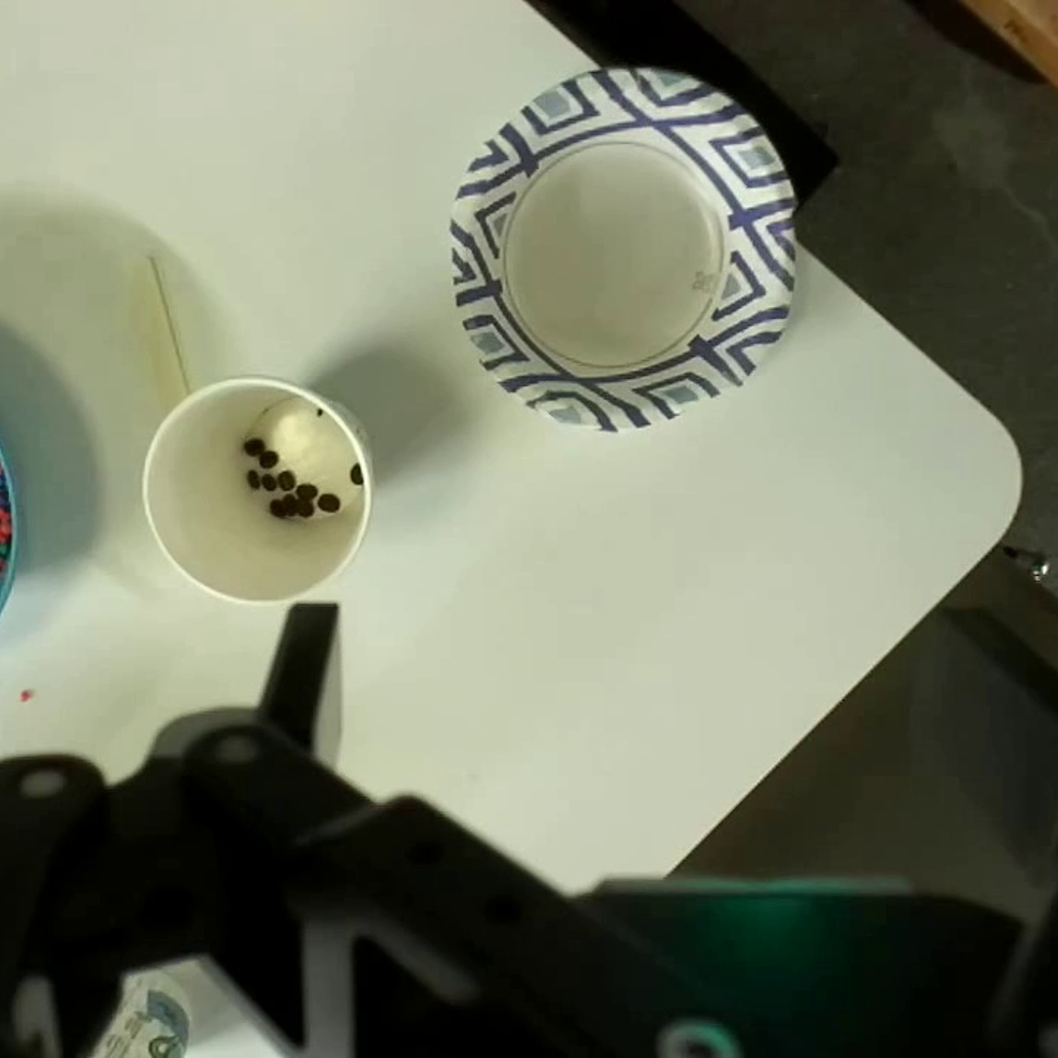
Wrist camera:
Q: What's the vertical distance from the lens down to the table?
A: 509 millimeters
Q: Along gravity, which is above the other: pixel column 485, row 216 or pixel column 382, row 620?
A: pixel column 485, row 216
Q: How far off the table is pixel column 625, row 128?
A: 17 millimeters
